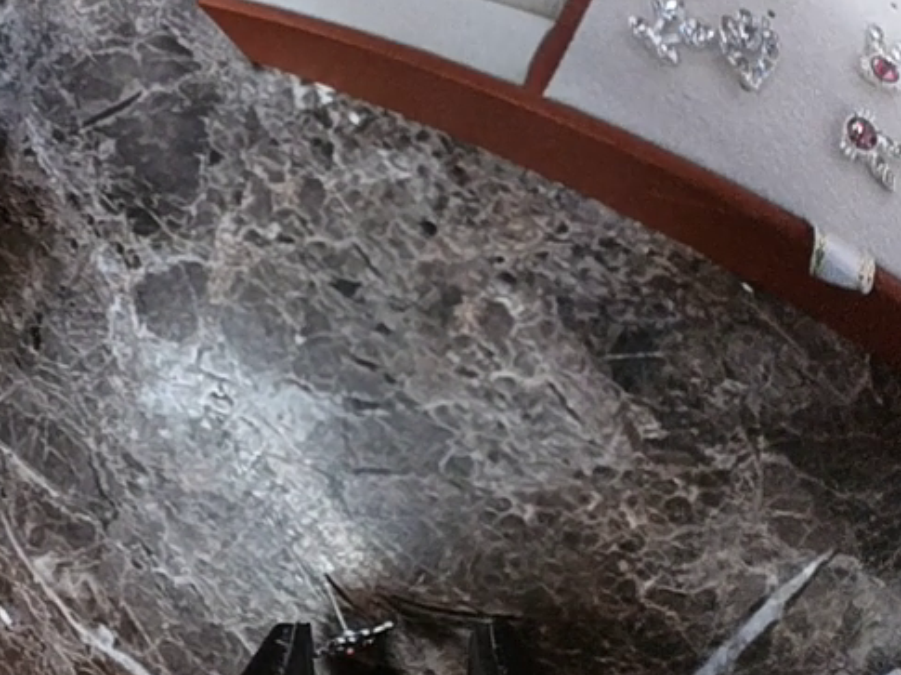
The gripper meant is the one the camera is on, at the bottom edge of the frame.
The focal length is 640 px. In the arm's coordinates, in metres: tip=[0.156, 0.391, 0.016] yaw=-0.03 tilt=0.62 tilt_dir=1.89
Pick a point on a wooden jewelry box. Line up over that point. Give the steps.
Wooden jewelry box: pixel (470, 6)
Where the gripper would land: (400, 639)
Offset right in the image ≈ 0.016 m
Offset up in the image ≈ 0.099 m
Image right, in the arm's axes = (cos(yaw), sin(yaw)) = (cos(-0.03), sin(-0.03)) = (1.000, -0.030)
Image up, in the arm's axes = (-sin(yaw), cos(yaw)) = (0.030, 1.000)
Move = offset right * image right + offset up * image up = 0.016 * (1.000, -0.030) + 0.099 * (0.030, 1.000) = (0.019, 0.099) m
Goal = tip + move = (0.156, 0.391) + (0.019, 0.099) = (0.175, 0.490) m
Distance to move = sqrt(0.019^2 + 0.099^2) = 0.101 m
Lined up before moving (within 0.02 m)? 0.101 >= 0.02, so no
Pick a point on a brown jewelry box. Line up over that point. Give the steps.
Brown jewelry box: pixel (652, 186)
Where the gripper would land: (400, 639)
Offset right in the image ≈ 0.040 m
Offset up in the image ≈ 0.069 m
Image right, in the arm's axes = (cos(yaw), sin(yaw)) = (cos(-0.03), sin(-0.03)) = (1.000, -0.030)
Image up, in the arm's axes = (-sin(yaw), cos(yaw)) = (0.030, 1.000)
Move = offset right * image right + offset up * image up = 0.040 * (1.000, -0.030) + 0.069 * (0.030, 1.000) = (0.042, 0.068) m
Goal = tip + move = (0.156, 0.391) + (0.042, 0.068) = (0.198, 0.459) m
Distance to move = sqrt(0.042^2 + 0.068^2) = 0.080 m
Lined up before moving (within 0.02 m)? 0.080 >= 0.02, so no
